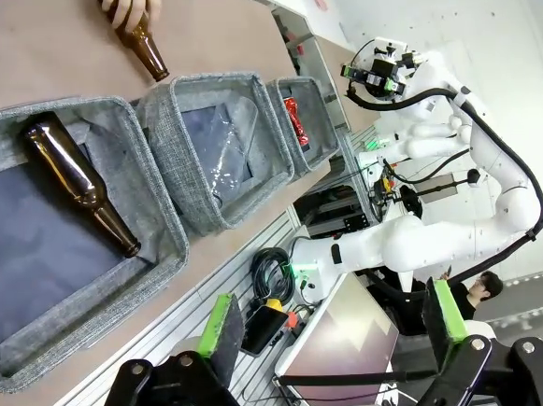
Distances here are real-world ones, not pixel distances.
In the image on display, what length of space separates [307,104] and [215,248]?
56.8cm

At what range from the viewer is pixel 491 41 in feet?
8.046

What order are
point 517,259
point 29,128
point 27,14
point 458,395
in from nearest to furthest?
point 458,395 → point 29,128 → point 27,14 → point 517,259

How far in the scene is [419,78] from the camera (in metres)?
0.767

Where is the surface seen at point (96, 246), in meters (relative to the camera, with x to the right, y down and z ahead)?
(-0.208, 0.052, 0.365)

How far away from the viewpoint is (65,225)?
1.104ft

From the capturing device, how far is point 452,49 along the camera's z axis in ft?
8.723

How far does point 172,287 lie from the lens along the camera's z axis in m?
0.454

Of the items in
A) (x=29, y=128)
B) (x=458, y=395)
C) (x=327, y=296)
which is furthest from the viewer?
(x=327, y=296)

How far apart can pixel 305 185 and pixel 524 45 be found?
3.055 meters

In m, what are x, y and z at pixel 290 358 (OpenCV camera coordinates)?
(0.049, 0.404, 0.815)

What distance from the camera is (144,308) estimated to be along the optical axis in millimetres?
403

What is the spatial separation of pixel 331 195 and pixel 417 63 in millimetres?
1785

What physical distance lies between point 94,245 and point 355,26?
3.365m

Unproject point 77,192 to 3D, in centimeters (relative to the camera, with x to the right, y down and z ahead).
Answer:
(-20.5, -1.1, 31.7)

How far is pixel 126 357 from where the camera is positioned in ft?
1.648

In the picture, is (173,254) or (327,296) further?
(327,296)

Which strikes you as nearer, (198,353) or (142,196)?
(198,353)

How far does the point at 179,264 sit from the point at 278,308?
47.5 cm

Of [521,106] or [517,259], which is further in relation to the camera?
[517,259]

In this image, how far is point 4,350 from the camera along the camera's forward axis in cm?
23.2

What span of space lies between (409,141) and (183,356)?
6.416 feet

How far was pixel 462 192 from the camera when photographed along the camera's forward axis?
112.99 inches
